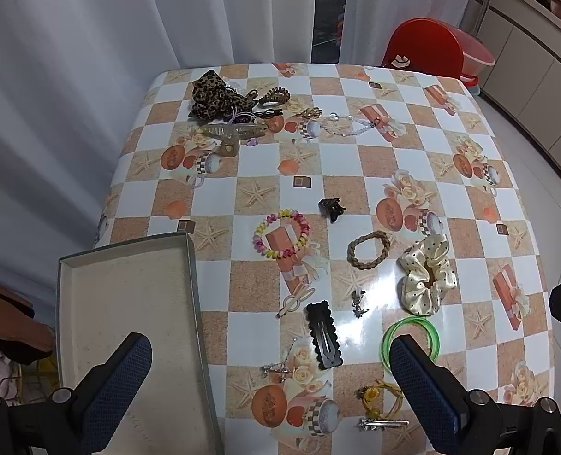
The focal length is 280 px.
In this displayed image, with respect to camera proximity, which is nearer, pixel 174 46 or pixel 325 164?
pixel 325 164

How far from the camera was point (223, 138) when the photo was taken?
435 mm

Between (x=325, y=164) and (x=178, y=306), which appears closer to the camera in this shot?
(x=178, y=306)

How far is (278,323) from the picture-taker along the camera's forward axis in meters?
0.326

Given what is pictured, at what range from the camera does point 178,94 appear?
513 mm

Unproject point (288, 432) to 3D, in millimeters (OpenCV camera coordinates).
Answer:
(12, 236, 267)

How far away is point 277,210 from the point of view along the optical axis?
392 mm

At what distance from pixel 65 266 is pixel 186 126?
1.020 ft

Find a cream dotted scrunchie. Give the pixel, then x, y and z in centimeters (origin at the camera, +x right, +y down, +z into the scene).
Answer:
(427, 278), at (19.1, 6.2, 32.8)

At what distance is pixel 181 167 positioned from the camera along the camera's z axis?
42.7cm

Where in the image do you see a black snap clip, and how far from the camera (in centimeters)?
[324, 335], 31.4 centimeters

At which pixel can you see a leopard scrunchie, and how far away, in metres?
(213,94), 0.454 metres

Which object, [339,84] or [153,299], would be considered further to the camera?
[339,84]

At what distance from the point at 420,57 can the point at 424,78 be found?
55.4 centimetres

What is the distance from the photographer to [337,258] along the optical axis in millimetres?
361

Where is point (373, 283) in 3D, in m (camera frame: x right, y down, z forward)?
(0.119, 0.071, 0.346)

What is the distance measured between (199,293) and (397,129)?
428 mm

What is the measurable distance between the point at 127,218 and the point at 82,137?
0.209 m

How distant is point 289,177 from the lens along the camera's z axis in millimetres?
416

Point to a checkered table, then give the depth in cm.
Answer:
(469, 197), 40.3 cm

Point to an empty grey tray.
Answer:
(128,322)

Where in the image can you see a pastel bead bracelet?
(281, 234)

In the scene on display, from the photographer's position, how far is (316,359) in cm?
30.6
